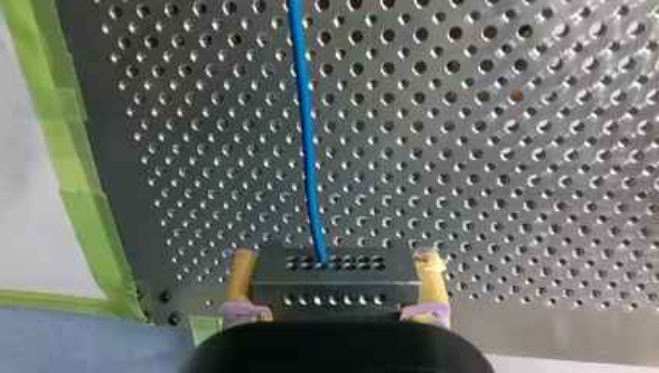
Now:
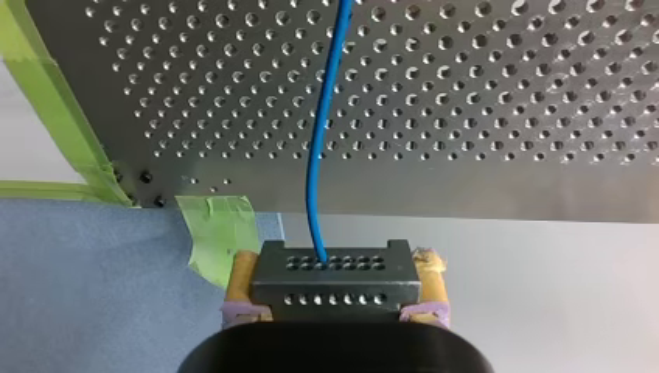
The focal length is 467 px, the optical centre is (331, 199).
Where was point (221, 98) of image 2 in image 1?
[246, 233]
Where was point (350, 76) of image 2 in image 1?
[361, 222]
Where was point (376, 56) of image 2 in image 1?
[385, 209]
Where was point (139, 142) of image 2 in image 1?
[165, 266]
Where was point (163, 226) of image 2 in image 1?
[171, 343]
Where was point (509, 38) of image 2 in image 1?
[495, 202]
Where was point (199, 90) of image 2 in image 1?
[228, 226]
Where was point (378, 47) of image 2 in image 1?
[386, 201]
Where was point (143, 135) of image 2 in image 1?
[170, 260]
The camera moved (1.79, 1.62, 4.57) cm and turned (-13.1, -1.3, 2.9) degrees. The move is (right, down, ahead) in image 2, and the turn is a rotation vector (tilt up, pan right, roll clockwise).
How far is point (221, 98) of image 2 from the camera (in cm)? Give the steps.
In image 1: (246, 233)
Lens distortion: small
Without the rotation = (246, 233) rotated by (13.1, 1.3, -2.9) degrees = (255, 130)
Parallax in x = 255 − 221 = 34 px
Pixels from centre = 255 − 331 = -76 px
Depth = (focal length × move right − pixels from centre × move ahead) / parallax = (467 × 1.79 − (-76) × 4.57) / 34 = (835.93 − (-347.32)) / 34 = 1183.25 / 34 = 34.8 cm
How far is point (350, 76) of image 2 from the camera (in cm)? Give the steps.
In image 1: (361, 222)
Lens distortion: small
Without the rotation = (361, 222) rotated by (13.1, 1.3, -2.9) degrees = (371, 112)
Parallax in y = 112 − 76 = 36 px
Pixels from centre = 112 − 199 = -87 px
Depth = (focal length × move down − pixels from centre × move ahead) / parallax = (467 × 1.62 − (-87) × 4.57) / 36 = (756.54 − (-397.59)) / 36 = 1154.13 / 36 = 32.1 cm
